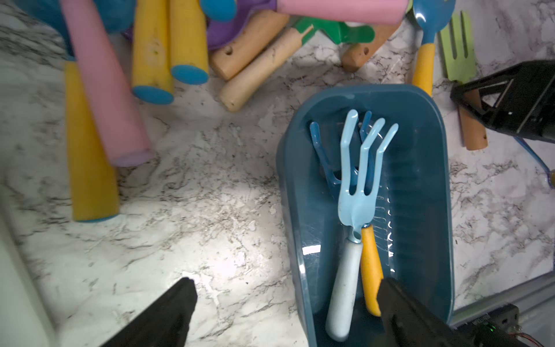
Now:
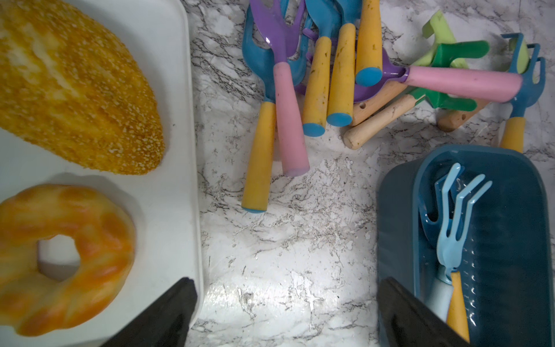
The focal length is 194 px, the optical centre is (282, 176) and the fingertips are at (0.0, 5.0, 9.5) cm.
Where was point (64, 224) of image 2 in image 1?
out of view
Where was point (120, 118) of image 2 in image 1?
out of view
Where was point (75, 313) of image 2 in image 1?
out of view
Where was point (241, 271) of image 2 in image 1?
[111, 291]
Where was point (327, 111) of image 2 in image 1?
[169, 65]
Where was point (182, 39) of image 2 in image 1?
out of view
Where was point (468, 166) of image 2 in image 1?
[374, 111]
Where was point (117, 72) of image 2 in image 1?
out of view
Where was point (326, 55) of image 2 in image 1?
out of view
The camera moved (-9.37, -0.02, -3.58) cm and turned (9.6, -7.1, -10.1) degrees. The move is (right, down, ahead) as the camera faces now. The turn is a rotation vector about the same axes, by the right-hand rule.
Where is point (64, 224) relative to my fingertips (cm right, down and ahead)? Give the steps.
In image 1: out of view, so can't triangulate
Depth by eye ≈ 14.5 cm
Right of the camera ≈ -16.4 cm
Down from the camera ≈ 3.4 cm
From the fingertips = (right, down, depth) − fingertips = (-16.4, 3.4, 14.5) − (0.0, 5.0, 9.5) = (-16.4, -1.6, 5.0) cm
Would closing now pinch that exact spot? no
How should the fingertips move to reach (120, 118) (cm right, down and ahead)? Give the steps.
In image 1: out of view, so can't triangulate
Depth by eye ≈ 14.4 cm
Right of the camera ≈ -12.1 cm
Down from the camera ≈ -4.1 cm
From the fingertips = (right, down, depth) − fingertips = (-12.1, -4.1, 14.4) − (0.0, 5.0, 9.5) = (-12.1, -9.1, 4.9) cm
Would closing now pinch that exact spot? no
